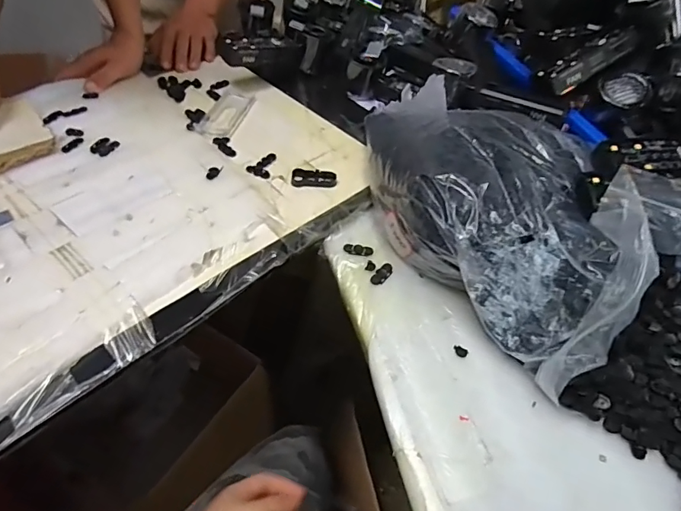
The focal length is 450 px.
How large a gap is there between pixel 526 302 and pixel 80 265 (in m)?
0.39

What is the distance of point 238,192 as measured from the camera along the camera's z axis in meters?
0.48

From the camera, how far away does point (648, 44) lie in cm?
54.0

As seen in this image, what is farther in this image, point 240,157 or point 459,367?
point 240,157

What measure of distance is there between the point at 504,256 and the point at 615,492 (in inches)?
7.35

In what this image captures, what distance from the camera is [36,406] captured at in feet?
1.03

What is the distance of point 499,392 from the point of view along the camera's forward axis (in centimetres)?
37.3

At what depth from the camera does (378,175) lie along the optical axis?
1.553 ft

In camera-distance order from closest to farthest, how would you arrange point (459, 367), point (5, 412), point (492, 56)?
point (5, 412) < point (459, 367) < point (492, 56)

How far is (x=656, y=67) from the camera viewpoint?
0.52m

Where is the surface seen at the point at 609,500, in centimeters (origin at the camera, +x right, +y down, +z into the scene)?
(19.3, 17.6, 33.1)

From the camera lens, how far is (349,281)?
433 millimetres

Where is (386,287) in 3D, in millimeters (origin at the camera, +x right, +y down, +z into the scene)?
(43, 31, 433)

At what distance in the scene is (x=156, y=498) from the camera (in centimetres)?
73.0

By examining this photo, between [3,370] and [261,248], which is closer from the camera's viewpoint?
[3,370]

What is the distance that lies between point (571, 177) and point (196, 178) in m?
0.39

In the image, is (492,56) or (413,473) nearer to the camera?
(413,473)

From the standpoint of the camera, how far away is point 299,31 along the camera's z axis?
25.37 inches

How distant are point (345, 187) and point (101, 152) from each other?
0.29m

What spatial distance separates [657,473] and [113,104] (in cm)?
69.6

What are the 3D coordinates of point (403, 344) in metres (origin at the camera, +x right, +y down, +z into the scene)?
(0.055, 0.078, 0.393)

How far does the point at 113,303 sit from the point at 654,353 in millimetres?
463

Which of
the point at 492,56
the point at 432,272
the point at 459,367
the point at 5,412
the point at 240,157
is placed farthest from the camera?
the point at 492,56
